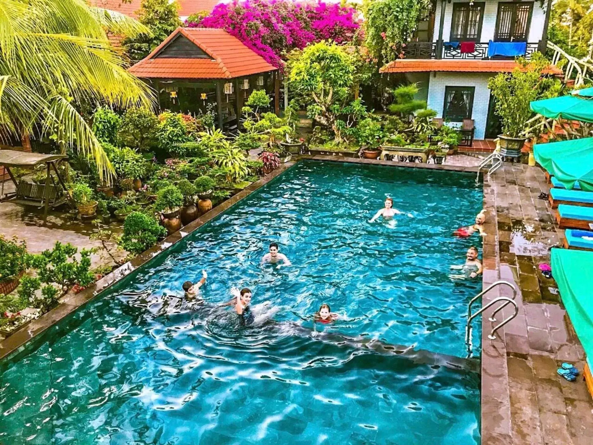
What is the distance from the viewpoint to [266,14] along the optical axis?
2384 centimetres

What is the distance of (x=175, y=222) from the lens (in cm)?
1209

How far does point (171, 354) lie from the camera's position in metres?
7.37

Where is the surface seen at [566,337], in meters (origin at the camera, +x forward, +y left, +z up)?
(6.83, -3.99, -1.70)

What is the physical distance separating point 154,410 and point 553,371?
17.6ft

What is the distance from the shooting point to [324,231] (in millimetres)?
12297

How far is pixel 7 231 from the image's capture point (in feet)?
38.4

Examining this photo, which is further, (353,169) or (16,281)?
(353,169)

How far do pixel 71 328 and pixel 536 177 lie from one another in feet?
48.7

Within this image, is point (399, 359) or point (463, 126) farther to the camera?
point (463, 126)

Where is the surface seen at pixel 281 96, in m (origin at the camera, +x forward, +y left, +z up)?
(27.22, 0.90, 7.44)

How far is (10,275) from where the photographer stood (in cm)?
816

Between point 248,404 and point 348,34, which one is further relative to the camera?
point 348,34

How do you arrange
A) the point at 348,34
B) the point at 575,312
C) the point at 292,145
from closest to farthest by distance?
the point at 575,312 → the point at 292,145 → the point at 348,34

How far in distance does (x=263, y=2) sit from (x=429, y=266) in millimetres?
19267

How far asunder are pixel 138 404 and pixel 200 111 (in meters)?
16.9

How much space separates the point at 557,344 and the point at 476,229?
5125 millimetres

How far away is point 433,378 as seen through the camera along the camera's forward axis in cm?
673

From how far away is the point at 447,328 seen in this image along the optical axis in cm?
800

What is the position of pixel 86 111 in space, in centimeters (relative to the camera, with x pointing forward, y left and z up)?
(1495, 680, 359)

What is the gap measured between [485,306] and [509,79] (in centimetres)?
1569

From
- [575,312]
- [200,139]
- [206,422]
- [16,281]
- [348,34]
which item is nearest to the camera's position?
[575,312]

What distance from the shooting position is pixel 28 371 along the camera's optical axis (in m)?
6.87
